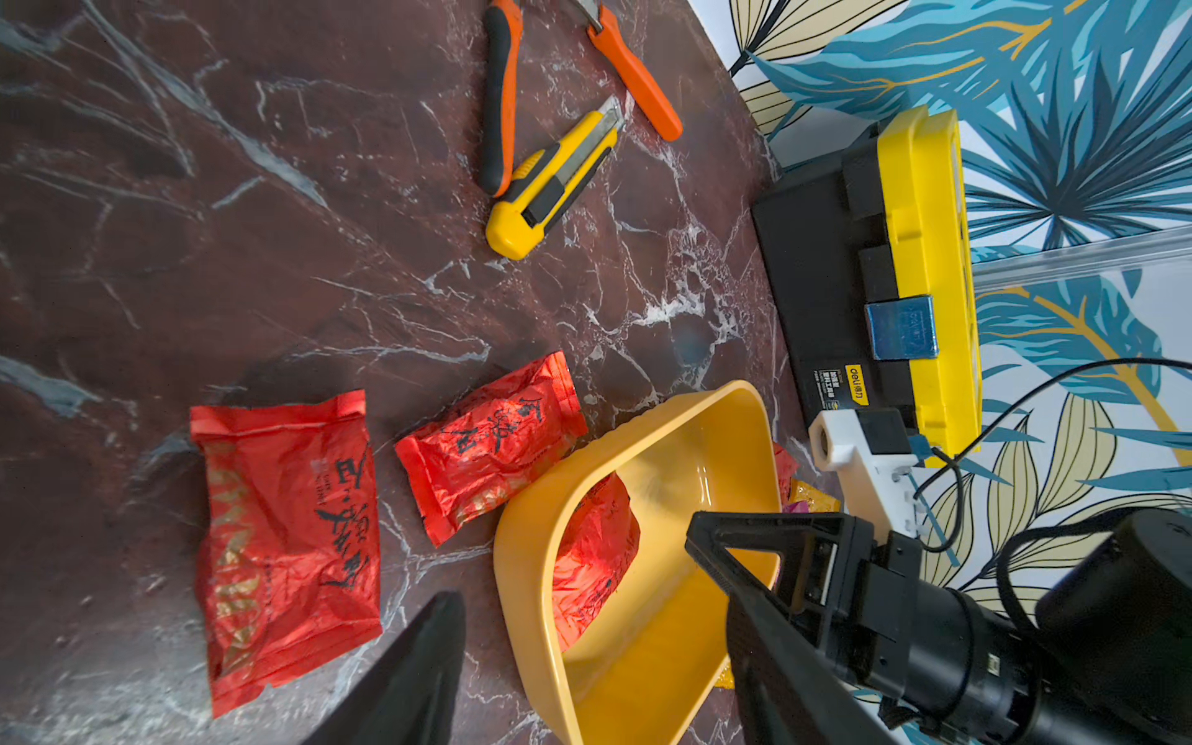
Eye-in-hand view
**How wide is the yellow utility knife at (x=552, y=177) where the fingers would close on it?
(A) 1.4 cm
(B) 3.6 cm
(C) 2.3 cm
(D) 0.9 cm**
(B)

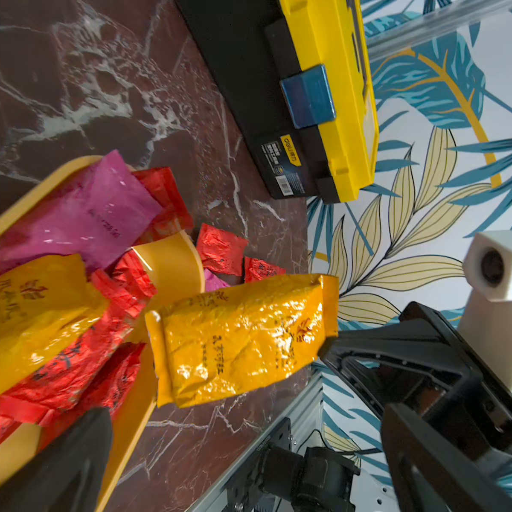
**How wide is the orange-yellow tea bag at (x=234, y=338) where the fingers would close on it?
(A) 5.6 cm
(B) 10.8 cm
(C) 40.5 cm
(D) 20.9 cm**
(A)

